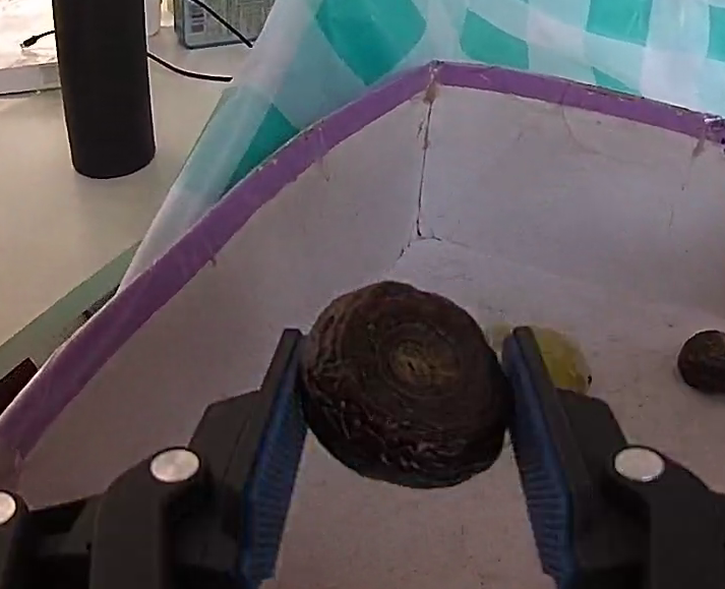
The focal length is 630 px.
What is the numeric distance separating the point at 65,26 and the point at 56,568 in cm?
37.9

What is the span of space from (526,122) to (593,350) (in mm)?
131

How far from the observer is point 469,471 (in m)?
0.106

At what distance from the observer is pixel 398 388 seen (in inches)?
4.21

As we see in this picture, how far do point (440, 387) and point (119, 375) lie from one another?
11.2 centimetres

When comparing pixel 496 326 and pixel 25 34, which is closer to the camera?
pixel 496 326

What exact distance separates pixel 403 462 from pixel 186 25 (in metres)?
0.652

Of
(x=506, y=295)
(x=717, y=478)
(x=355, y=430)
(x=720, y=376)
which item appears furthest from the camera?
(x=506, y=295)

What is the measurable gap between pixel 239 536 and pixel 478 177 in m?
0.312

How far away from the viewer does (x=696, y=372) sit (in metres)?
0.289

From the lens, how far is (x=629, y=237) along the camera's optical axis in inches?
13.39

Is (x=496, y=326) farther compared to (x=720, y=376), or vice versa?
(x=496, y=326)

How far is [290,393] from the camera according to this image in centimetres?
10.5

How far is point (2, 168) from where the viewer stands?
1.392 ft

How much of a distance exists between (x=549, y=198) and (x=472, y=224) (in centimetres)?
5.1

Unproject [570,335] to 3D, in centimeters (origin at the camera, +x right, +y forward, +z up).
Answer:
(11.3, 33.0, -2.4)

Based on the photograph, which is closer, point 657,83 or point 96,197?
point 96,197

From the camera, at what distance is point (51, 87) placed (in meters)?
0.537

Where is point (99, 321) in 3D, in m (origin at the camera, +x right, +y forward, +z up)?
(-0.075, 0.168, -0.010)

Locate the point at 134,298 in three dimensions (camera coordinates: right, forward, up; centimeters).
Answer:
(-6.8, 18.0, -0.3)

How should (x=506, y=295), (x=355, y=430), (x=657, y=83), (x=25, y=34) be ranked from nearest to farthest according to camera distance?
1. (x=355, y=430)
2. (x=506, y=295)
3. (x=657, y=83)
4. (x=25, y=34)

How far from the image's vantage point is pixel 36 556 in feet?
0.232

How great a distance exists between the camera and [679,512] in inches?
2.64
